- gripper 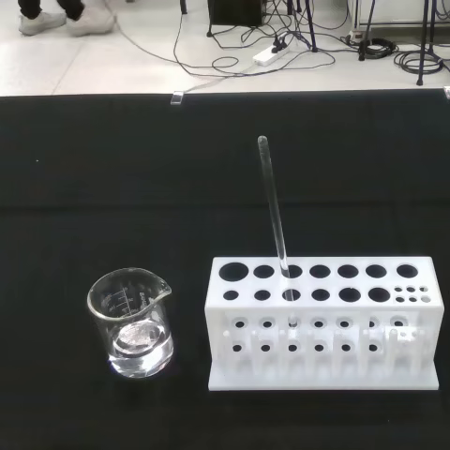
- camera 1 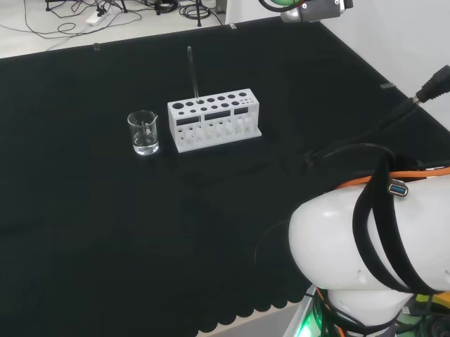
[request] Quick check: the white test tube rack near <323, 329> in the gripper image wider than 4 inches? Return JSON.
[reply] {"value": true}
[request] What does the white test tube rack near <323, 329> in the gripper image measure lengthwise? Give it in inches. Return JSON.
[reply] {"value_in": 8.8}
